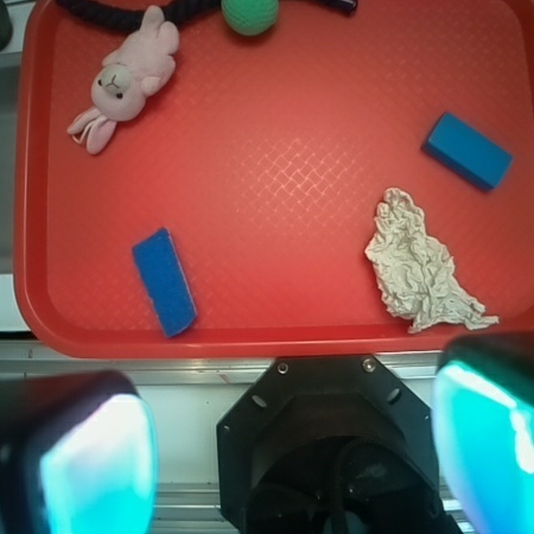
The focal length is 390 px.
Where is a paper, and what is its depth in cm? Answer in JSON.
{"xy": [420, 267], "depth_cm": 27.8}
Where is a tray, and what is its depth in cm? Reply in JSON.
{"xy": [291, 202], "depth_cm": 29.7}
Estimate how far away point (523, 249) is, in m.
0.298
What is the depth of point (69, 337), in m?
0.277
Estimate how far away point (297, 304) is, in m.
0.292
